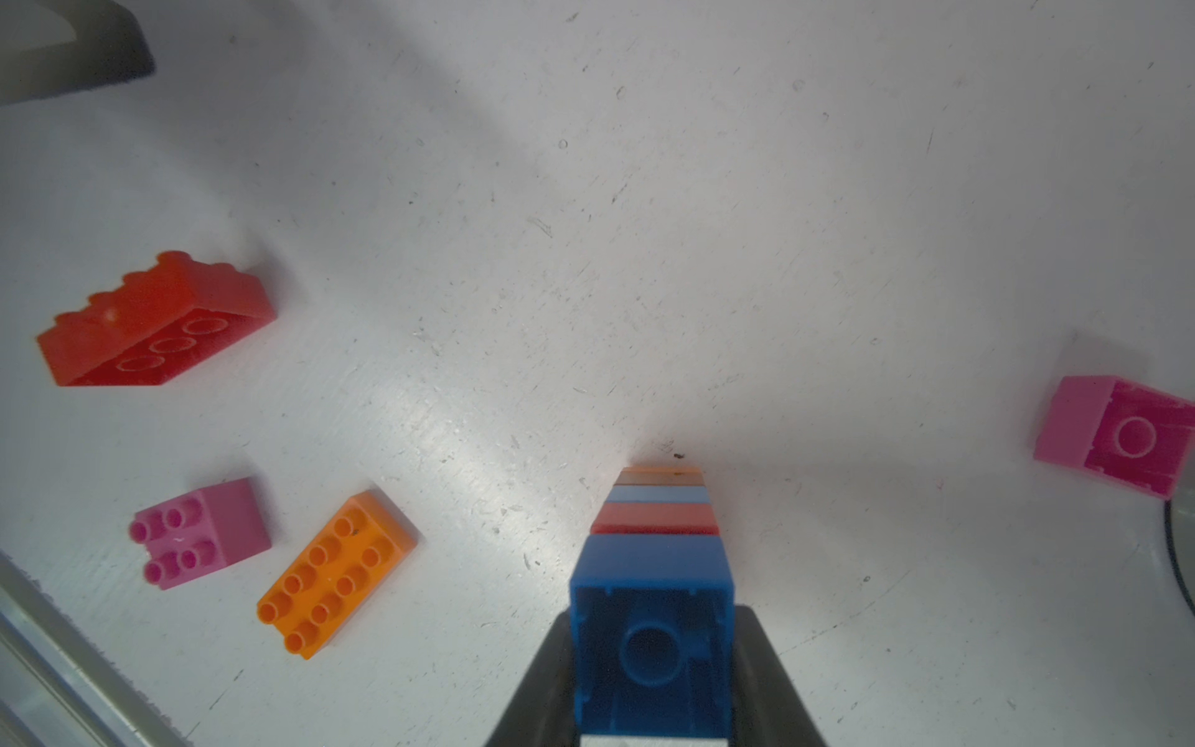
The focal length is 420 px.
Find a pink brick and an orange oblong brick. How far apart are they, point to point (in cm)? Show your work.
Pink brick: pixel (201, 533), depth ≈ 16.7 cm
Orange oblong brick: pixel (363, 543), depth ≈ 17.2 cm
Gap in the image plane ≈ 6.2 cm
Depth gap = 17.2 − 16.7 = 0.5 cm
Total distance = √(gap in the image plane² + depth gap²) = √(6.2² + 0.5²) = 6.2 cm
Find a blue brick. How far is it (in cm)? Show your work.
Position in the image: (653, 584)
Edges: (572, 634), (732, 637)
Span in pixels = √((732 − 572)² + (637 − 634)²) = 160 px
Real span ≈ 3.0 cm
Distance from the camera = focal length × real span / span in pixels = 420 × 3.0 / 160 = 7.9 cm
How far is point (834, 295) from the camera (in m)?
0.166
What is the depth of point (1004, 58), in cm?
15.9
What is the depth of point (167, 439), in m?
0.185
